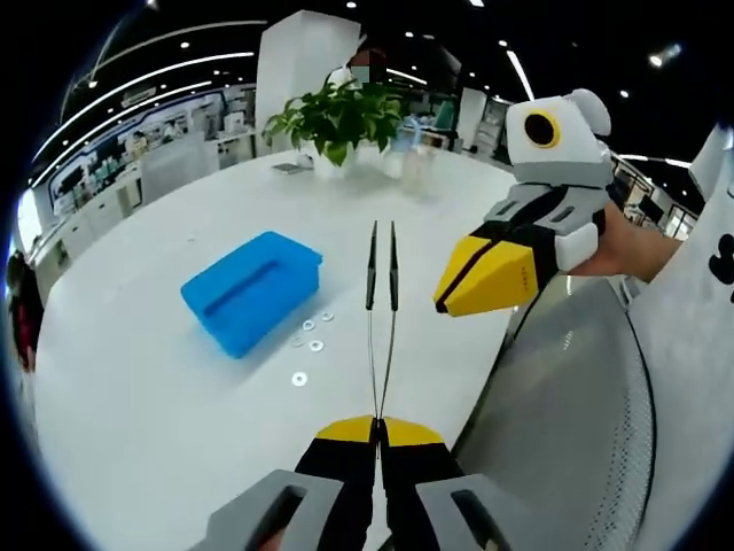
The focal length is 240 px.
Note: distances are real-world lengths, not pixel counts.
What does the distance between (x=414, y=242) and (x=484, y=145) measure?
616.2 cm

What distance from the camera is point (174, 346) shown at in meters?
0.233

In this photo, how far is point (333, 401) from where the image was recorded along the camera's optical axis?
0.227m

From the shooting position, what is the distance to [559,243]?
93 mm

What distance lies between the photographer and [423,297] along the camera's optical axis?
348 mm

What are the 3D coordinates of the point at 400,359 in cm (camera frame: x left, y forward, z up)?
(-2.3, 27.2, -7.2)

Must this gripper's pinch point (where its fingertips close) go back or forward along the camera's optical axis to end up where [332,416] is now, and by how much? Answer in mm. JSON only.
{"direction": "forward", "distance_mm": 101}

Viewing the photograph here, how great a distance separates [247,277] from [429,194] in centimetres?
55.5

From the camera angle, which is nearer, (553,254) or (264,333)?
(553,254)

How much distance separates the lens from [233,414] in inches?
7.72

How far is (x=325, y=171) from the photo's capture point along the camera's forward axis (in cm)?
65.8

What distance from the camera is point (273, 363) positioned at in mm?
248

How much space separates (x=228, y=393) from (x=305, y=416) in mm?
92

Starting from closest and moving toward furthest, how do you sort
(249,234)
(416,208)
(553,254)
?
(553,254)
(249,234)
(416,208)

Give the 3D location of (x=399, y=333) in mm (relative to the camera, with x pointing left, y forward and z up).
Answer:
(-23, 298, -45)

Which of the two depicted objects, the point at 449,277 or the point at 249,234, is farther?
the point at 249,234

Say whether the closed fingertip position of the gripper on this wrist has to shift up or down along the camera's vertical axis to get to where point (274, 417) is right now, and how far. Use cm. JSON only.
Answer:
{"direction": "down", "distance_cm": 6.2}

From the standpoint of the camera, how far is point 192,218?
46.4 centimetres

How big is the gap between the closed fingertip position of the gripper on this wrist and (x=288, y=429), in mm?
144

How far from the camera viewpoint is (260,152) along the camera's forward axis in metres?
2.723

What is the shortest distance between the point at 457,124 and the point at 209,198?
167.8cm

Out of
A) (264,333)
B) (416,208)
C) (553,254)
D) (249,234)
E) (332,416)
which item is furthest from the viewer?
(416,208)

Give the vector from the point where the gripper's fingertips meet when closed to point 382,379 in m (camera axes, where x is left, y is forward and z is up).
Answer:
(0.002, 0.137, -0.030)

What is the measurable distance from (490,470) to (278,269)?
1.269 ft

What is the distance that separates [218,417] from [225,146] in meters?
4.117

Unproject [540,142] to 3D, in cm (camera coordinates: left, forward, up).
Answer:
(-10.6, 11.0, 10.3)

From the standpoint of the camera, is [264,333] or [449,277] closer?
[449,277]
